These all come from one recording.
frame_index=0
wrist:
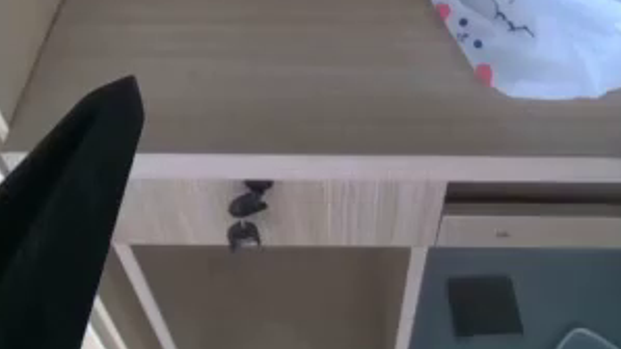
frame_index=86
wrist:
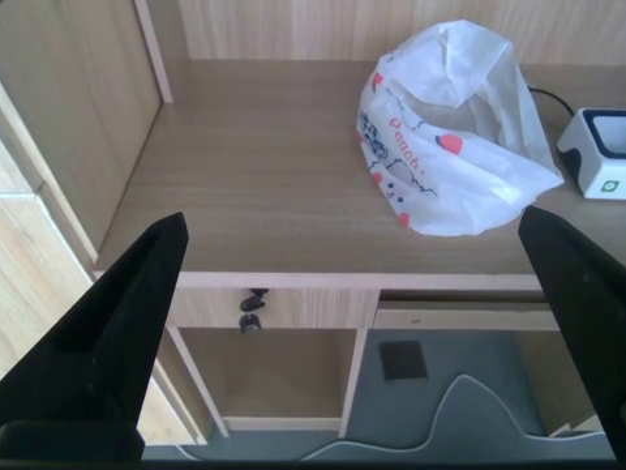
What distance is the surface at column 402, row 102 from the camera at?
19.5 inches.
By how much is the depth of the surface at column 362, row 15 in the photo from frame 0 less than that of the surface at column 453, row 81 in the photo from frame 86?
3.5 inches.
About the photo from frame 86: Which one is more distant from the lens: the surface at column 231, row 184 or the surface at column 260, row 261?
The surface at column 231, row 184.
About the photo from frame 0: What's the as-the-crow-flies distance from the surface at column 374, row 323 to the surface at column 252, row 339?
7.1 inches.
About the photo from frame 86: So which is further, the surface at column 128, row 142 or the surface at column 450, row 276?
The surface at column 128, row 142.
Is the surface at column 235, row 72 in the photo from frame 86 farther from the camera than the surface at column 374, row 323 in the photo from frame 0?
No.
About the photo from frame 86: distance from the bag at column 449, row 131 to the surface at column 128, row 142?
15.5 inches.
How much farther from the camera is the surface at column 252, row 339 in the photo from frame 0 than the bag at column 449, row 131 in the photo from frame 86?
20.9 inches.
